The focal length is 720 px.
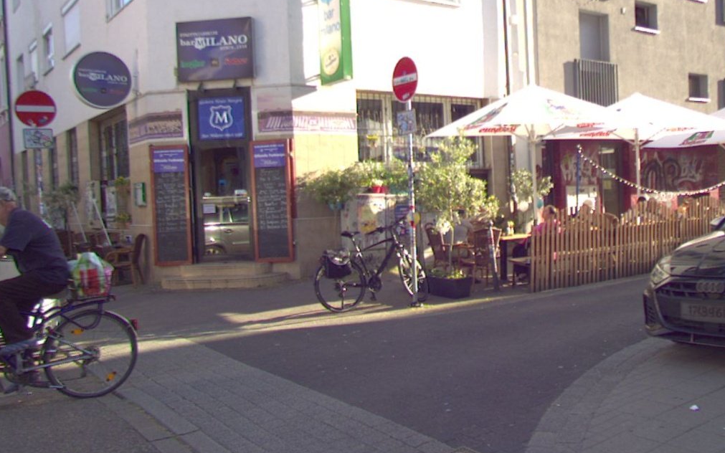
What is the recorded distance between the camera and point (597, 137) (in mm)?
15206

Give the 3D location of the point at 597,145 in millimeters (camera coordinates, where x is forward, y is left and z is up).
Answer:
(16776, -5699, 1922)

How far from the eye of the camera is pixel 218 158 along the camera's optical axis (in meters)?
13.9

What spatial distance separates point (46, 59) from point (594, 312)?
61.7 ft

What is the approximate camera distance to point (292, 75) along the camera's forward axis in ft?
41.0

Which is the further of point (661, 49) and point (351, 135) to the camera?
point (661, 49)

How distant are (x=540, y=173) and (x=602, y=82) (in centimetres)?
420

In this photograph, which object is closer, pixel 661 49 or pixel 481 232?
pixel 481 232

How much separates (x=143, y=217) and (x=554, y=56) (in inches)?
370

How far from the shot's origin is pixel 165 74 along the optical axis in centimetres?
1305

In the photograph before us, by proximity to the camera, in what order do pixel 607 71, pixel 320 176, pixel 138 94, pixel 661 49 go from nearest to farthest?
pixel 320 176 → pixel 138 94 → pixel 607 71 → pixel 661 49

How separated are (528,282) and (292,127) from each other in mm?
4784

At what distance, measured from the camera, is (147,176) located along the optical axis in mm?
13470

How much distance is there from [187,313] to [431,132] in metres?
7.58

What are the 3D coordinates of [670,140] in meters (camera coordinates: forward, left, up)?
(16.13, -7.28, 1.96)

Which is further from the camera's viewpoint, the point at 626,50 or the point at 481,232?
the point at 626,50

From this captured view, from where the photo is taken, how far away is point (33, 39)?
23147mm

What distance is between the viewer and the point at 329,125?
42.0 feet

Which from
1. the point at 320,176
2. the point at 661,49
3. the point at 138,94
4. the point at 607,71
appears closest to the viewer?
the point at 320,176

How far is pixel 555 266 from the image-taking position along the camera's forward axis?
1033cm

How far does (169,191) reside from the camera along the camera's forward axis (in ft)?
42.5

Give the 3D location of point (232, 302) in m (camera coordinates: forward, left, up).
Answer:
(10.74, 1.85, -1.06)

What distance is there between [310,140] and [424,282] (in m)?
3.78
